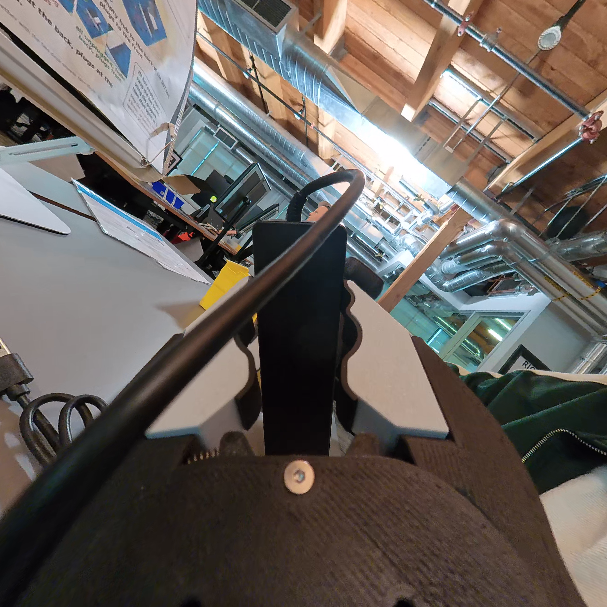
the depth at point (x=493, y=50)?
1642 millimetres.

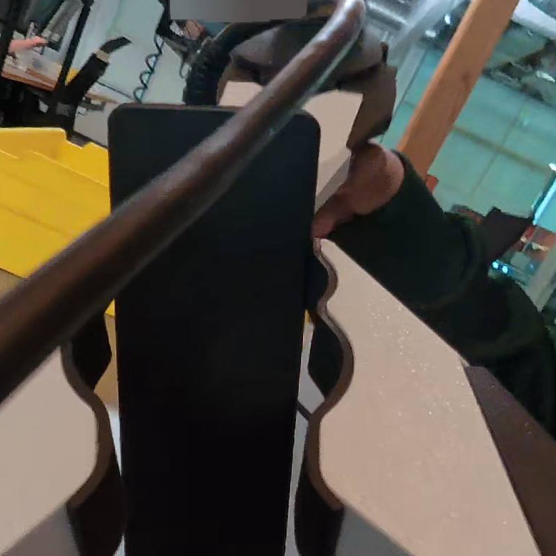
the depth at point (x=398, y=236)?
365 millimetres.

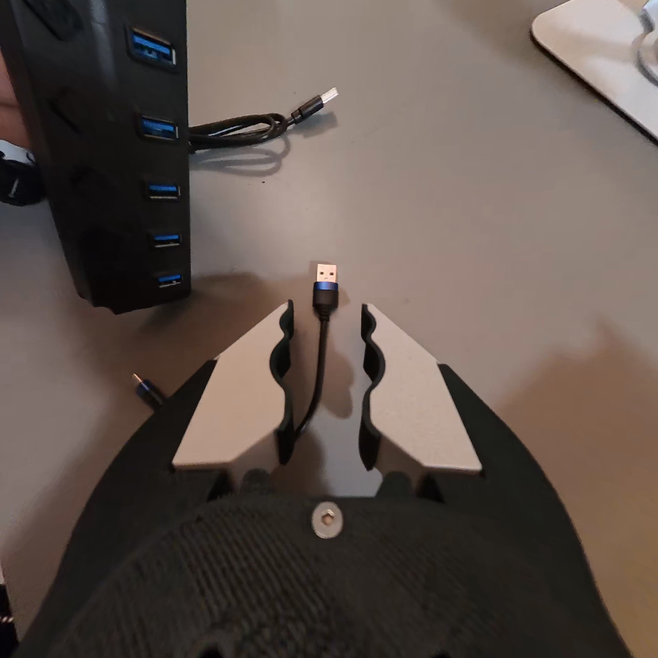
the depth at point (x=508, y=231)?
186 millimetres.

